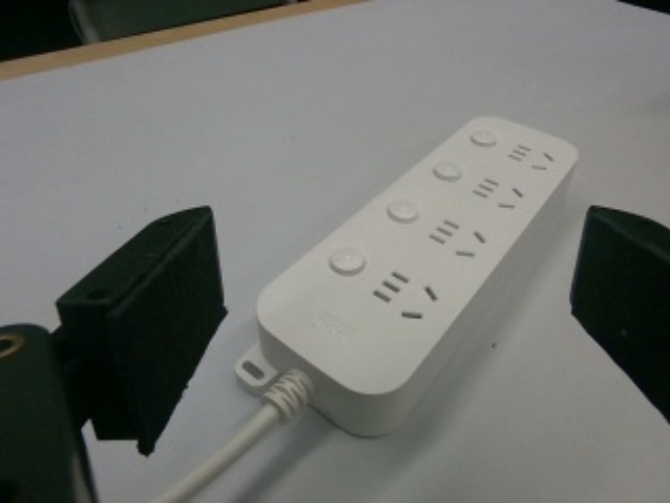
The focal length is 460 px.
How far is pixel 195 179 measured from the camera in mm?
292

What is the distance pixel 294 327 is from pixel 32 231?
180 millimetres

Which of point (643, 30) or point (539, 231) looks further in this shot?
point (643, 30)

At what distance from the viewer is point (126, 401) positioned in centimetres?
7.4

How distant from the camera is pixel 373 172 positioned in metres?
0.293

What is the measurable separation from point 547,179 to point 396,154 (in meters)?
0.107

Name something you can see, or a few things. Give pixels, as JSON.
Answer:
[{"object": "white cord", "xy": [227, 457]}]

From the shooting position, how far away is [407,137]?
1.062 feet

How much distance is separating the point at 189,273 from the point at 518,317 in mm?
165

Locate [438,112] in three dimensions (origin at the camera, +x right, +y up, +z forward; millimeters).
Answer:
(81, 109, 350)

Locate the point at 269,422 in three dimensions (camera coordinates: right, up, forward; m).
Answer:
(-0.022, -0.058, 0.155)

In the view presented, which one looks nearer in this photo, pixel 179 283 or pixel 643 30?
pixel 179 283

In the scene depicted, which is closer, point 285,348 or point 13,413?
point 13,413

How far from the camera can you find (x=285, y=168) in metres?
0.299

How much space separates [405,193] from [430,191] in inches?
0.51

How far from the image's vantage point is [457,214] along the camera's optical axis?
0.215m

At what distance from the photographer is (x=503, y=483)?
0.510ft

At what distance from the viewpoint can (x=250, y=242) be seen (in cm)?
24.9
